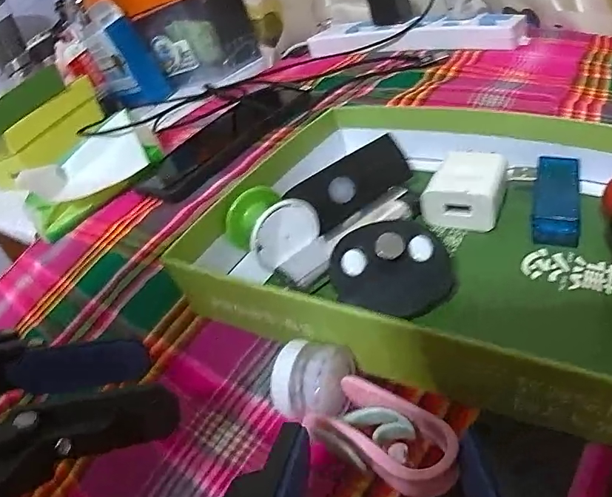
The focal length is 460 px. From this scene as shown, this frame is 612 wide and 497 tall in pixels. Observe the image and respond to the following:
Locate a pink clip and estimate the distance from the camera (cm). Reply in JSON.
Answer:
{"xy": [399, 450], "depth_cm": 11.6}

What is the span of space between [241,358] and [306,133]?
5.34 inches

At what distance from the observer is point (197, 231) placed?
0.21 m

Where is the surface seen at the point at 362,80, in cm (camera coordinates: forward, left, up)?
(41.2, -4.9, 16.1)

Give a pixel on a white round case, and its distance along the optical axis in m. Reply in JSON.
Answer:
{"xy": [308, 378], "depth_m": 0.136}

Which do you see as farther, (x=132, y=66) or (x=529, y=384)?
(x=132, y=66)

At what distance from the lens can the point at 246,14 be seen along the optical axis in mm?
568

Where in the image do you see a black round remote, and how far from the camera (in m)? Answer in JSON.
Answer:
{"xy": [392, 269], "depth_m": 0.167}

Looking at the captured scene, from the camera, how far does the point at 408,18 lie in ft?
1.59

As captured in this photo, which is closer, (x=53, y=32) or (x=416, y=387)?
(x=416, y=387)

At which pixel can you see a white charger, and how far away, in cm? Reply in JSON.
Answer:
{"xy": [464, 193], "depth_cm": 18.6}

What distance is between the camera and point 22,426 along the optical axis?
0.320 ft

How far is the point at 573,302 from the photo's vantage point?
0.484ft

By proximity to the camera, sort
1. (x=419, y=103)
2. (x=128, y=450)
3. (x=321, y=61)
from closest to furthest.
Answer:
(x=128, y=450) → (x=419, y=103) → (x=321, y=61)

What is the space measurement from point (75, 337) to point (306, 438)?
18.9 centimetres

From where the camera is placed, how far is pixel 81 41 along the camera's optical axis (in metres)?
0.63

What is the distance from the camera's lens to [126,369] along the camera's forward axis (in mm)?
167

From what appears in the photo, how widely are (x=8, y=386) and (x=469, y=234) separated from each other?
0.675 ft

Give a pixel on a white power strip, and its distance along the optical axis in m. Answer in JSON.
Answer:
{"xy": [422, 32], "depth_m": 0.442}

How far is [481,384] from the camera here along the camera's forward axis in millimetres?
119

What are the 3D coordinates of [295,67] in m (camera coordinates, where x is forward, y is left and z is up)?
(0.528, 0.019, 0.222)

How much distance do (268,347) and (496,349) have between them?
10.2 centimetres

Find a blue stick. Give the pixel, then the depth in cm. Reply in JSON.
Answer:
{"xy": [556, 199], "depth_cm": 17.3}
